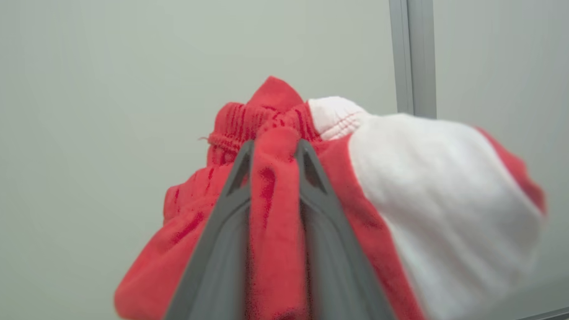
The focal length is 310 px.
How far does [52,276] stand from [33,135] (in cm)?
25.4

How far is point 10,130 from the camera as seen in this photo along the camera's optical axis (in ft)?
1.453

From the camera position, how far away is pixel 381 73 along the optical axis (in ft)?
1.554

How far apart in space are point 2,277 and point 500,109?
2.999ft

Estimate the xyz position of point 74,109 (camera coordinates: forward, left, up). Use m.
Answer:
(0.444, 0.316, 0.076)

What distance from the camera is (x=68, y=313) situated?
558 mm

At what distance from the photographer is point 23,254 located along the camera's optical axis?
20.11 inches

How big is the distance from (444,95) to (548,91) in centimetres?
20.0

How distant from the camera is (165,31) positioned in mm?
424

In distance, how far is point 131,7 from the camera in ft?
1.347

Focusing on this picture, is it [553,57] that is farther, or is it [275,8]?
[553,57]

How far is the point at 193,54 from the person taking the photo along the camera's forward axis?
0.437 metres

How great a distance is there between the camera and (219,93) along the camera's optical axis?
45.8 cm

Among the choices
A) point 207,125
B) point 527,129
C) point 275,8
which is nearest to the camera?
point 275,8

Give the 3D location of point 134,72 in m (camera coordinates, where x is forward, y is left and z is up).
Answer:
(0.436, 0.223, 0.130)

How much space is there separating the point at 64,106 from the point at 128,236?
0.234m

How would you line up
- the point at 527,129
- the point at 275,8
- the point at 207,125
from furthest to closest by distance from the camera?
the point at 527,129 → the point at 207,125 → the point at 275,8

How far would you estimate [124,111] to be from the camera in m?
0.452

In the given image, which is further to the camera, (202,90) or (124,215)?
(124,215)

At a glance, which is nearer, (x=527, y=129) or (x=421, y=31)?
(x=421, y=31)

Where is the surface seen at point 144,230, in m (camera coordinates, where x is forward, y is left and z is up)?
(0.518, 0.235, -0.119)

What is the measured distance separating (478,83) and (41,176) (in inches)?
28.66

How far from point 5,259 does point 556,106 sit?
0.999 metres
